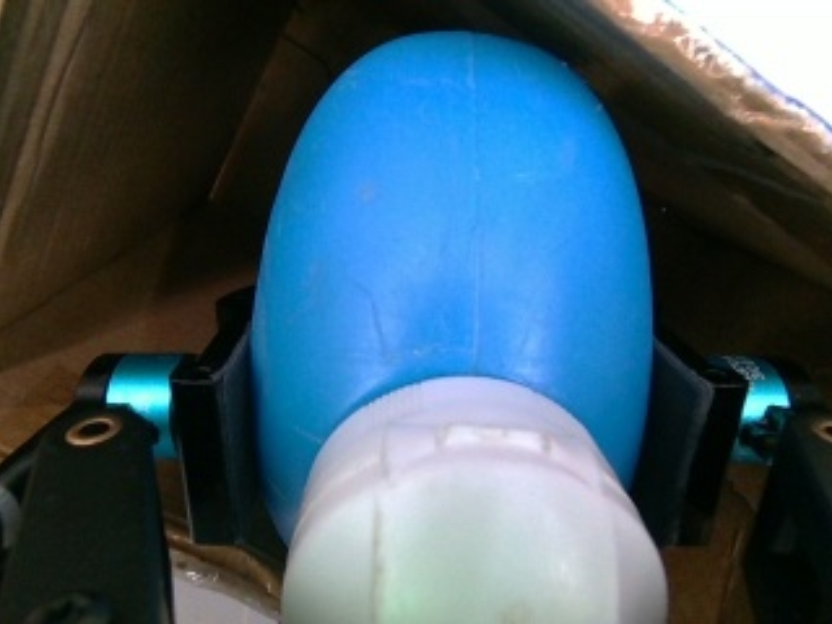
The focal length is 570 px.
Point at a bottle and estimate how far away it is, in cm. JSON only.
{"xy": [453, 331], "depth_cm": 7.3}
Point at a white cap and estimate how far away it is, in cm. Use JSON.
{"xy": [471, 526], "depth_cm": 5.2}
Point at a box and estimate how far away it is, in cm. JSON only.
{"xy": [63, 133], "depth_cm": 8.9}
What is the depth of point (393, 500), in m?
0.054
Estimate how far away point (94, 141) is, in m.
0.102
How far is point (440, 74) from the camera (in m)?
0.082
